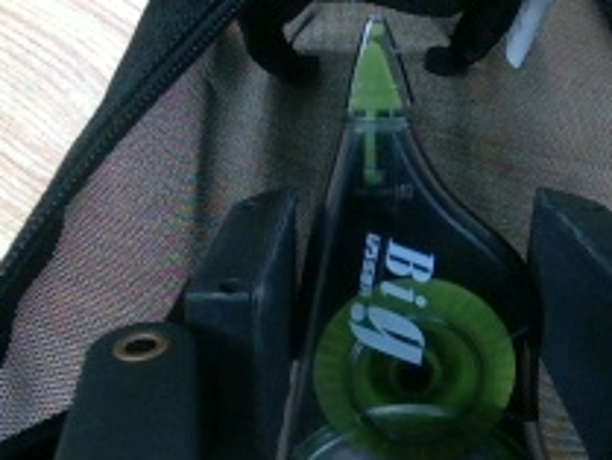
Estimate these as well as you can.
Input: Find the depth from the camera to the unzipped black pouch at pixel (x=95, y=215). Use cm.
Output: 16.4 centimeters
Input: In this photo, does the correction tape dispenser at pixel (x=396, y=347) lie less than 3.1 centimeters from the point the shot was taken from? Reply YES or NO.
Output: NO
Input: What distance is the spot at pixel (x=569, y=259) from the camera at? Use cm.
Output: 8.3 centimeters
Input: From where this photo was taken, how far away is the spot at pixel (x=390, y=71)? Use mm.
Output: 105 millimeters
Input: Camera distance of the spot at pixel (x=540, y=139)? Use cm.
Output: 16.1 centimeters
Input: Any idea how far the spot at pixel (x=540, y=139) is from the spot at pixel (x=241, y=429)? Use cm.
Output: 12.0 centimeters
